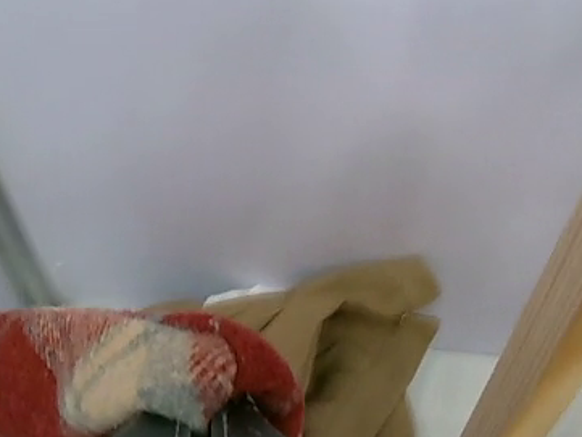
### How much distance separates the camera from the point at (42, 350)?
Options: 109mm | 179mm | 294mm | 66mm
109mm

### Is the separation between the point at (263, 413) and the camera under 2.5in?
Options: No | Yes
No

